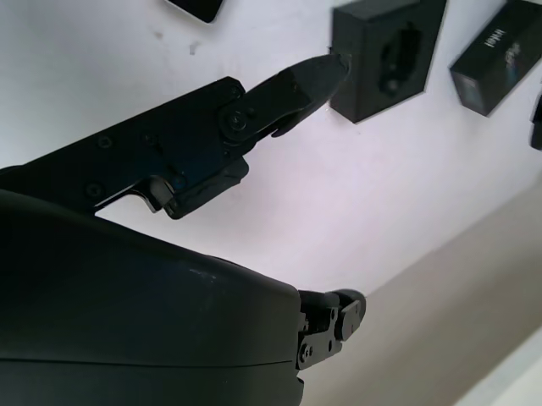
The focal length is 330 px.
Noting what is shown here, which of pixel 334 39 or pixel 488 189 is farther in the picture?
pixel 488 189

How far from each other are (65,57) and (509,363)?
964 mm

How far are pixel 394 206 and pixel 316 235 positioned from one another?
157 mm

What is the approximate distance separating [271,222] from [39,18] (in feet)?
0.913

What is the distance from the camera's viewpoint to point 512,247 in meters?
1.110

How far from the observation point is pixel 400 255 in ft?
2.344

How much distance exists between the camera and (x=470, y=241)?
3.098 ft

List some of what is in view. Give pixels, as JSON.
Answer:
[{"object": "box", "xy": [389, 52]}]

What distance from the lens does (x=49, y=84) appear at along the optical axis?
0.194 m

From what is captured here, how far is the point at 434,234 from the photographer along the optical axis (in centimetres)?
74.3

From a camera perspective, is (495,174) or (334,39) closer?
(334,39)

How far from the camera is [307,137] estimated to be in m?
0.334

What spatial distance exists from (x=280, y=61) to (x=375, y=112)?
0.098m

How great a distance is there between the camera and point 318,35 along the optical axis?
26.5cm

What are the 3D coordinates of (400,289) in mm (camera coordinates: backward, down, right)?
(-902, 234, 335)

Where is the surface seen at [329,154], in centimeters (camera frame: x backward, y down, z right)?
(-36.8, -5.5, 5.7)

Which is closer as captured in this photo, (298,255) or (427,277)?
(298,255)

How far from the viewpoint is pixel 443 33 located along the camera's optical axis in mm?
337
